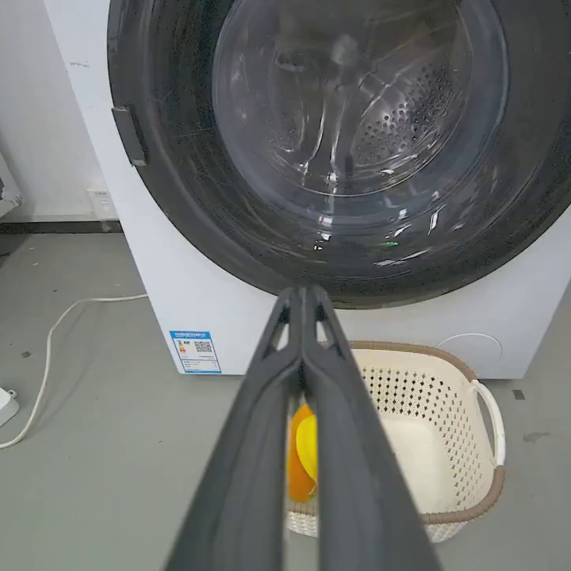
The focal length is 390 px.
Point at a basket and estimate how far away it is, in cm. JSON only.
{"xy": [423, 385], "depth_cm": 59.7}
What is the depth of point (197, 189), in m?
0.447
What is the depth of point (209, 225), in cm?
46.7
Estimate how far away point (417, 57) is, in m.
0.405
